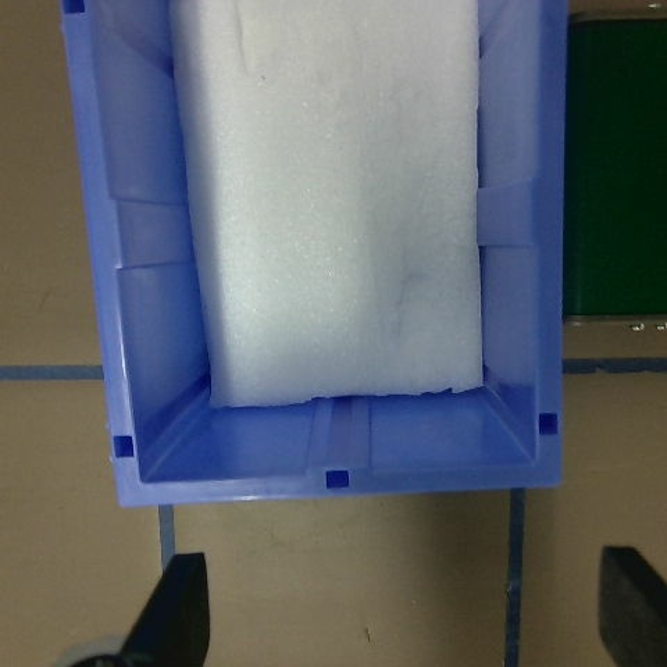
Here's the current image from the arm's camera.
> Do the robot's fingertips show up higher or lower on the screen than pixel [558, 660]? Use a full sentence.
In the camera image, the robot's fingertips appear higher than pixel [558, 660].
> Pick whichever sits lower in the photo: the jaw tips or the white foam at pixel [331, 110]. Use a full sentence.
The jaw tips are lower in the photo.
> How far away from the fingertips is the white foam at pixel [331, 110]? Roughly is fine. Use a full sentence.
The white foam sits 0.28 metres from the gripper's fingertips.
